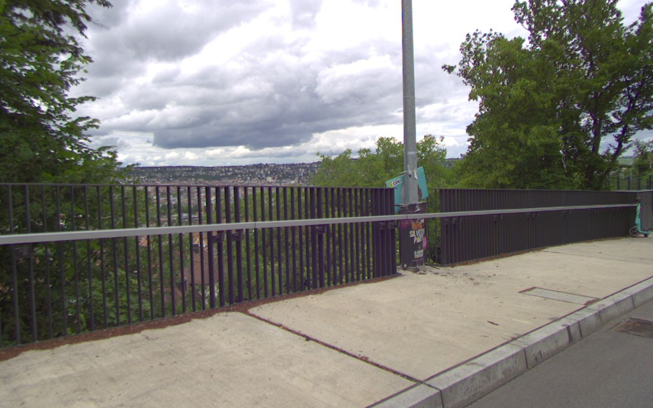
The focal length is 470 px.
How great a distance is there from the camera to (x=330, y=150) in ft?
119

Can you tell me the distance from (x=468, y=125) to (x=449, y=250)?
954cm

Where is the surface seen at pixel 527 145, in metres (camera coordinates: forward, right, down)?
(13.76, 5.67, -1.60)

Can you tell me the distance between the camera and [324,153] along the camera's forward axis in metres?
38.0

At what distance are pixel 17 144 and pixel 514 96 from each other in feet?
40.4

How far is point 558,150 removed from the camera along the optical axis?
1485cm

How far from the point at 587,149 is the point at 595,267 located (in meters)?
8.02

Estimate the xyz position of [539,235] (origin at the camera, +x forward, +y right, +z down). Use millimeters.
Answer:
(11065, 4804, 669)

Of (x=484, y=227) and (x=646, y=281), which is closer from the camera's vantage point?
(x=646, y=281)

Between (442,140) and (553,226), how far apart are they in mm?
24751

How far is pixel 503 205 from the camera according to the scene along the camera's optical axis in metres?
9.76

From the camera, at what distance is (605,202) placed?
14307 mm

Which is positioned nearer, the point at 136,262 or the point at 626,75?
the point at 136,262

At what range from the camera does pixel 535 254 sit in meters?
9.72

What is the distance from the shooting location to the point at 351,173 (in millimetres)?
34674

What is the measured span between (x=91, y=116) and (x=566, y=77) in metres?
13.1

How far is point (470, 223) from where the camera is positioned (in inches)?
349

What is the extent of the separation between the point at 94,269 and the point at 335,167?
88.2 ft

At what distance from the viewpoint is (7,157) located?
664cm

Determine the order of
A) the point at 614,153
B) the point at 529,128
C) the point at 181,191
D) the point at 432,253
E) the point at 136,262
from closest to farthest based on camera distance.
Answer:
the point at 181,191
the point at 432,253
the point at 136,262
the point at 529,128
the point at 614,153

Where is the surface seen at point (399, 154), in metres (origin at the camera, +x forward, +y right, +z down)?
(38.06, 5.79, -3.86)

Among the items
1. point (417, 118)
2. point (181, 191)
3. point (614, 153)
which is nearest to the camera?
point (181, 191)
